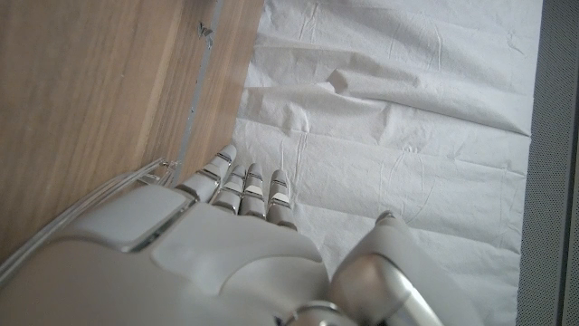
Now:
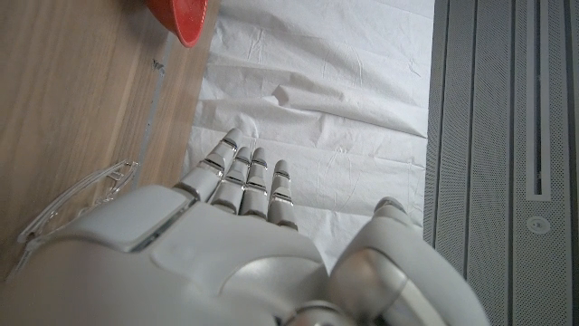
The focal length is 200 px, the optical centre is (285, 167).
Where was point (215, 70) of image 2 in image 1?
[263, 52]
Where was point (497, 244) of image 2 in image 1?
out of view
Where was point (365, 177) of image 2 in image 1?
[442, 184]
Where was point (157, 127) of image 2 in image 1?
[202, 115]
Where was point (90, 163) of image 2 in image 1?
[111, 163]
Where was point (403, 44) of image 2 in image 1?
[499, 12]
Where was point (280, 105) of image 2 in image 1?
[337, 93]
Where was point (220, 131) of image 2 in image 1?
[266, 124]
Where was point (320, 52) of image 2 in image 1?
[388, 28]
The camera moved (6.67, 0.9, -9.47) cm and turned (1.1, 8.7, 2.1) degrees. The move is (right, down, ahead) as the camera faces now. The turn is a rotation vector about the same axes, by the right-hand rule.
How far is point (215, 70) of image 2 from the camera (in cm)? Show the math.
In image 1: (263, 52)
Lens distortion: small, but non-square pixels can throw off triangulation
Depth by eye ≈ 63.1 cm
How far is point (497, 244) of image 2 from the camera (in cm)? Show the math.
In image 1: out of view, so can't triangulate
Depth by eye ≈ 106.8 cm
